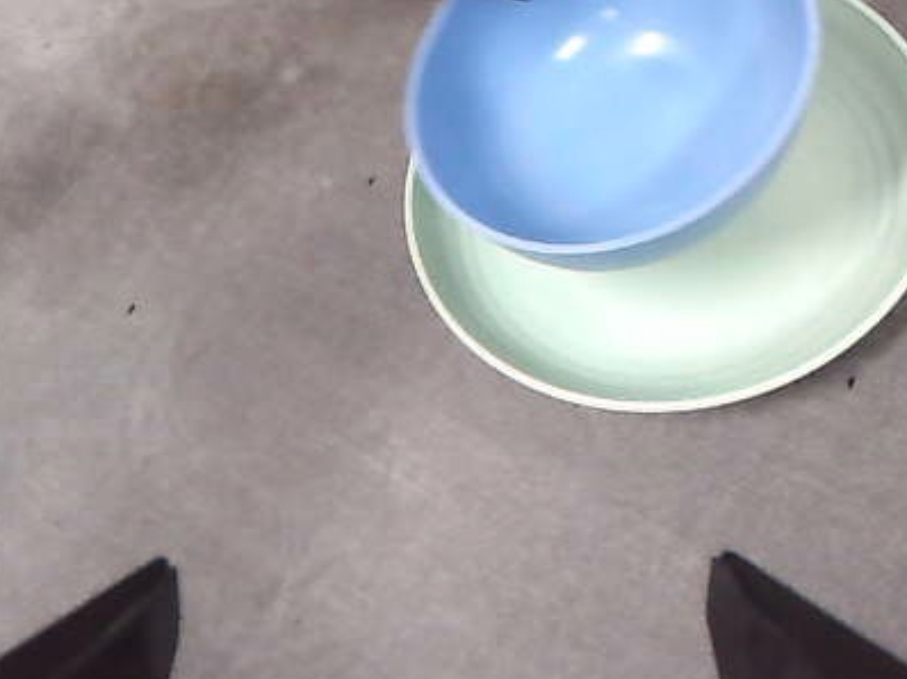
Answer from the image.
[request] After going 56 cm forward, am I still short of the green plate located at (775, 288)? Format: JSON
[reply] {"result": false}
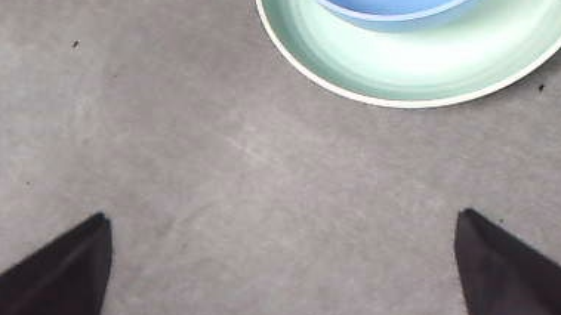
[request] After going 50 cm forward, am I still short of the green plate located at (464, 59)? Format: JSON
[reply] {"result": false}
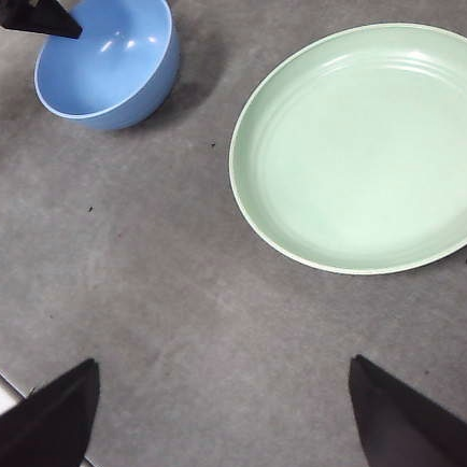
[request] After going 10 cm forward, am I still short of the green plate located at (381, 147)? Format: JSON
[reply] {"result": true}
